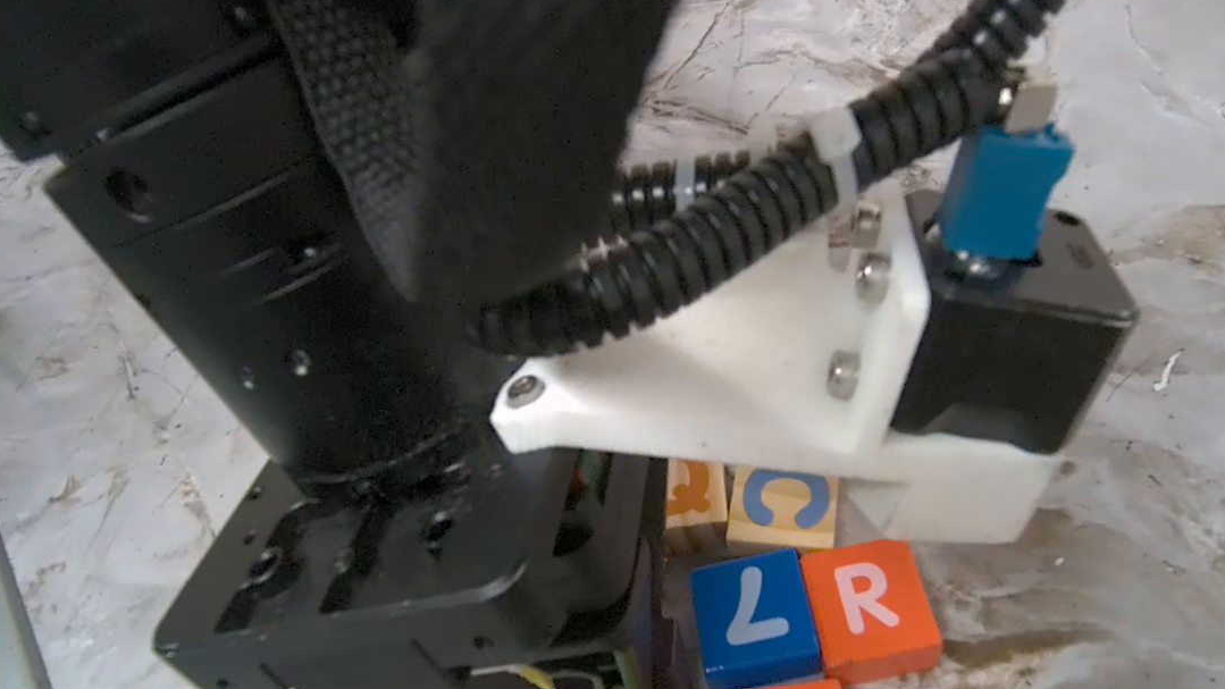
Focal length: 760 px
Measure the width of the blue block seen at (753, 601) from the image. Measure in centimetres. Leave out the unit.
2.9
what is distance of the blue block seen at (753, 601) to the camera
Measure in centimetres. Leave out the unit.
19.9
